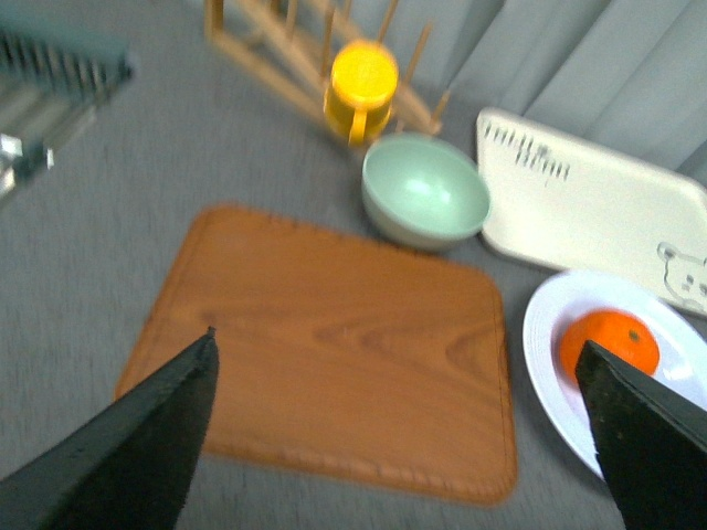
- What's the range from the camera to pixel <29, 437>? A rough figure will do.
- 11 in
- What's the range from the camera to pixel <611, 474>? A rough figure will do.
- 3 in
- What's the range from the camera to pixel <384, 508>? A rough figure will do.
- 12 in
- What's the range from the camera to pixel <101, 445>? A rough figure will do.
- 3 in
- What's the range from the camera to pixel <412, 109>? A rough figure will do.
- 22 in
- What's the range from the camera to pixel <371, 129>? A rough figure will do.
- 19 in
